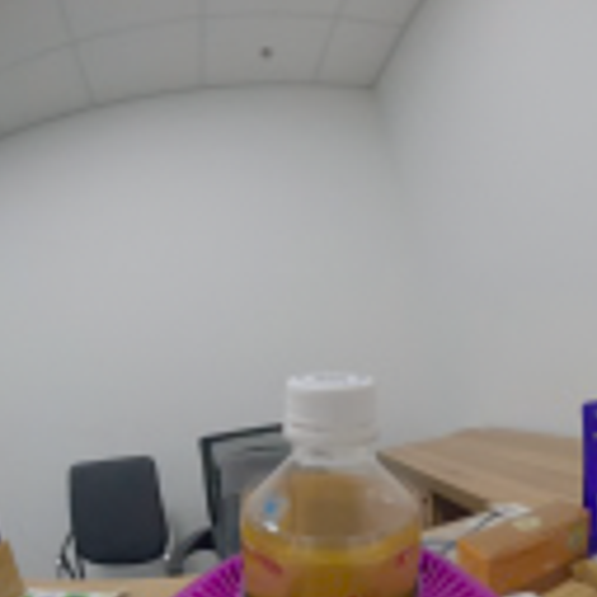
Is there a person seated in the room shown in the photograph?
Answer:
No, nobody is visible.
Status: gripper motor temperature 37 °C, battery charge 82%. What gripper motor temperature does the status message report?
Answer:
The reported gripper motor temperature is 37 °C.
Distance between the point near (242, 463) and the orange packet near (524, 547) please
No need to be exact. Use a full sentence.
Answer:
distance from the point near (242, 463) to the orange packet near (524, 547) is roughly 0.93 meters
nearer the camera? the spot at pixel (340, 101) or the office chair near (119, 510)
Use a full sentence.
Answer:
Between the office chair near (119, 510) and the spot at pixel (340, 101), the nearer to the camera turns out to be the office chair near (119, 510).
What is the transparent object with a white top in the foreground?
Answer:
It is a plastic bottle containing an amber-coloured liquid.
Say the depth of the point near (242, 463). No need to be exact. Use a full sentence.
Answer:
The z-distance from the camera to the point near (242, 463) is 1.11 meters.
From the camera, how far is the orange packet near (524, 547)? No need to be exact. Use a full sentence.
Answer:
The distance between the lens and the orange packet near (524, 547) is 0.30 meters.
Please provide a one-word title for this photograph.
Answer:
Office
